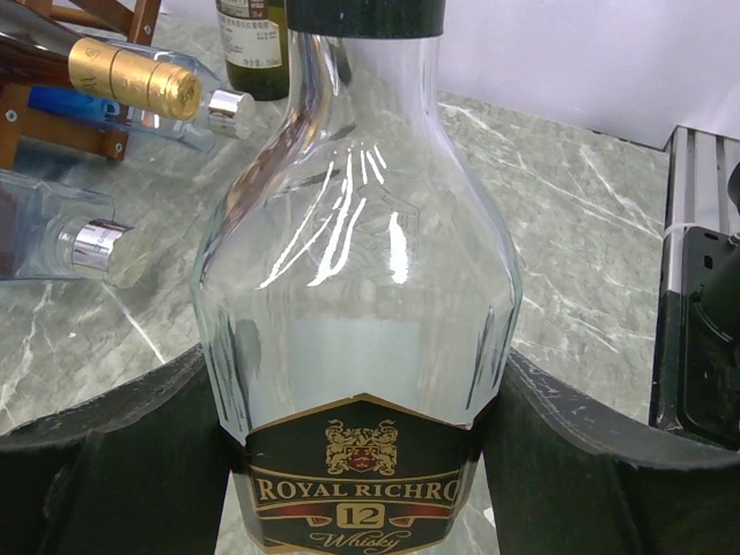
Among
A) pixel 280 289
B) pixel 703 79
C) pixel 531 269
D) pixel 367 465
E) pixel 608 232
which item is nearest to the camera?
pixel 280 289

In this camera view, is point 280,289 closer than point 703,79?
Yes

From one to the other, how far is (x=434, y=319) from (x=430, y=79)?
0.044 m

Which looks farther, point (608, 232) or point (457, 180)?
point (608, 232)

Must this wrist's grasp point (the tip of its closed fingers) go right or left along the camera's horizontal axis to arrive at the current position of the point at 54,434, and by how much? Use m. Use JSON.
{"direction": "left", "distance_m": 0.043}

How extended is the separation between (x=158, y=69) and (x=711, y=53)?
1.698ft

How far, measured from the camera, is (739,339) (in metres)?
0.319

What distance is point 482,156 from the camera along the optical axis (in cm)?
47.9

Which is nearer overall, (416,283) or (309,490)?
(416,283)

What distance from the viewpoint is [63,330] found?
0.320 meters

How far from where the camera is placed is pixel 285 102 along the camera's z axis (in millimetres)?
528

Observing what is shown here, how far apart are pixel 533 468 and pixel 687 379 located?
283 mm

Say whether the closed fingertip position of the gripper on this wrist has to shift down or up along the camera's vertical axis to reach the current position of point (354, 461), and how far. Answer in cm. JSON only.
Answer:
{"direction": "down", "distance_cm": 2.3}

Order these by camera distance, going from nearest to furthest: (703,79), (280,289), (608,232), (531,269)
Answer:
(280,289) → (531,269) → (608,232) → (703,79)

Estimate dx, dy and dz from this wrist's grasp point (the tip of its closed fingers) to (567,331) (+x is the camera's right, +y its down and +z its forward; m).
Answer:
(0.138, 0.019, 0.190)

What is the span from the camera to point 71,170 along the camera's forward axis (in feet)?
1.413

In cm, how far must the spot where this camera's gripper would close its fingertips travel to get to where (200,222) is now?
28.5

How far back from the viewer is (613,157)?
0.493m

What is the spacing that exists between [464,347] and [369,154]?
0.041 m

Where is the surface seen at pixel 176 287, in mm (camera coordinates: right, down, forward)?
(-134, 7, 349)

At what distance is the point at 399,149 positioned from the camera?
9.1cm

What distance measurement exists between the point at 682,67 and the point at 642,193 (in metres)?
0.165

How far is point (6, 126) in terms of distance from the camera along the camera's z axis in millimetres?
331

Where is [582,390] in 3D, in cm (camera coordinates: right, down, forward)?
(13.4, 7.1, 30.8)

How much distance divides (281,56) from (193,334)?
311 mm

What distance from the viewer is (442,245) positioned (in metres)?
0.092

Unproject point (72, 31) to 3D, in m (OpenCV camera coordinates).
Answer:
(-0.167, -0.138, 0.283)
